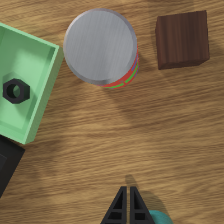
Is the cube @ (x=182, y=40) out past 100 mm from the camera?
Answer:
Yep
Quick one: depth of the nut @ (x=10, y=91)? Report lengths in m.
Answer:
Around 0.337 m
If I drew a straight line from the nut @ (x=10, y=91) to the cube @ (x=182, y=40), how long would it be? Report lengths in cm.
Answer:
Around 25.3 cm
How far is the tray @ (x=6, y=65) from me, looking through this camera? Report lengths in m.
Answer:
Around 0.343 m
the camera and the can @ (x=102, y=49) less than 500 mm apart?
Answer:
Yep
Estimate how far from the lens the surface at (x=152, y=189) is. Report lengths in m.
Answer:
Around 0.327 m
